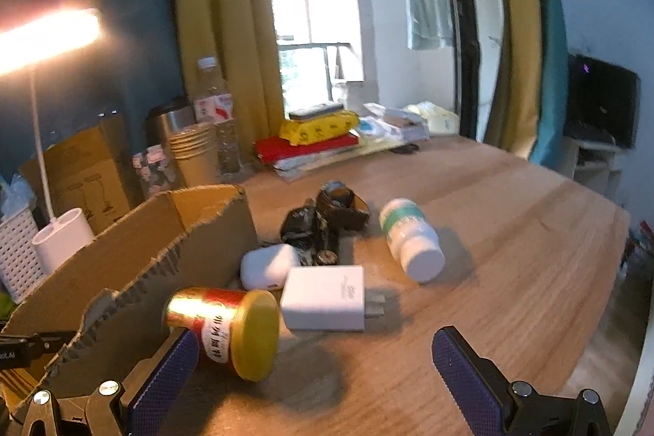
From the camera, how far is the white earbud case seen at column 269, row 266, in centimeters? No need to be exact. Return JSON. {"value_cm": 24}
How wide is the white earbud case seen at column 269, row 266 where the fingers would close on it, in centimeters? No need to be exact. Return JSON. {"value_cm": 5}
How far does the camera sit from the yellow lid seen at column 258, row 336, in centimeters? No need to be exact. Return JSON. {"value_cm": 15}
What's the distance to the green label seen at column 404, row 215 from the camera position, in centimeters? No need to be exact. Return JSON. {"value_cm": 24}
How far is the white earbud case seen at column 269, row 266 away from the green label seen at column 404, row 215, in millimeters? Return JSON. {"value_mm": 124}
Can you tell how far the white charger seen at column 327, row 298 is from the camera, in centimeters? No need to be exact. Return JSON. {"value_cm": 19}
